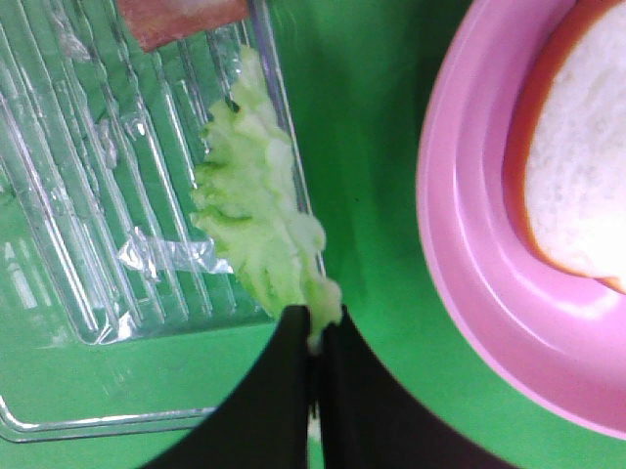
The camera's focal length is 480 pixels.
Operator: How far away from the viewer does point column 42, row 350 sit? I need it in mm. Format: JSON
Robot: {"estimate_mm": 229}
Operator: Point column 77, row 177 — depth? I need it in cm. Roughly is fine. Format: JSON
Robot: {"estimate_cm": 19}
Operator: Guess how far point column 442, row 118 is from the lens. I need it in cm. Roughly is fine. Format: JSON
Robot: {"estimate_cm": 15}
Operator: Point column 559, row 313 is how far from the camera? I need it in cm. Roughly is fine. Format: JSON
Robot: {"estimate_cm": 18}
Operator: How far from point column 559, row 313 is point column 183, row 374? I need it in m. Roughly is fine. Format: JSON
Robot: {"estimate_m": 0.16}
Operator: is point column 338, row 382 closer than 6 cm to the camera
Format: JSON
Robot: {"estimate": false}
